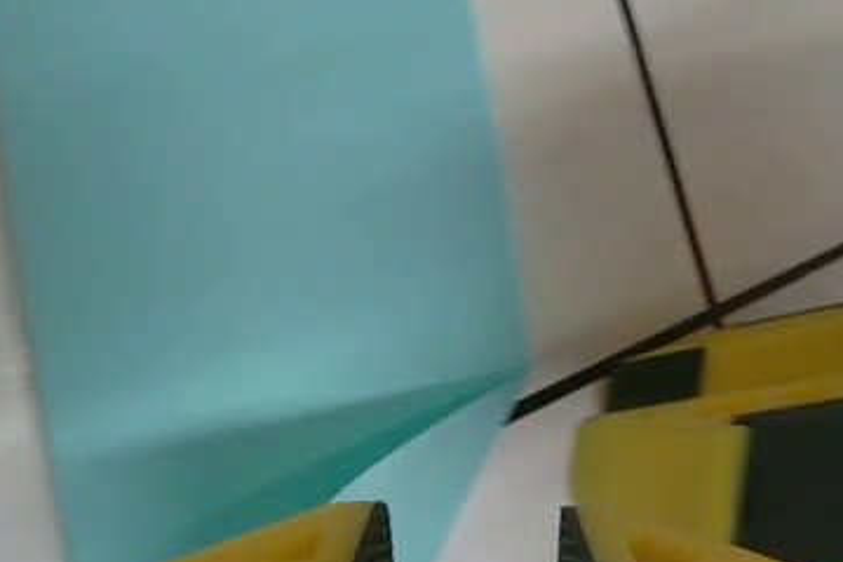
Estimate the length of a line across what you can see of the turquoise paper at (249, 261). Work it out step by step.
Actual size ≈ 9.8 cm
Opposite edges: (24, 297), (508, 220)
Size in the image = √((508 − 24)² + (297 − 220)²) = 490 px
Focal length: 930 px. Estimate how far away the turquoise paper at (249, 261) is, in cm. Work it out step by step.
Depth = focal length × actual size / size in the image = 930 × 9.8 / 490 = 18.6 cm
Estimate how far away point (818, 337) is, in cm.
19.8
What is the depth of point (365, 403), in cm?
18.4
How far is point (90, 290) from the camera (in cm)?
16.0
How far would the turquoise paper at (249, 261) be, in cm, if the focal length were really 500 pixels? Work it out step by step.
Depth = focal length × actual size / size in the image = 500 × 9.8 / 490 = 10.0 cm
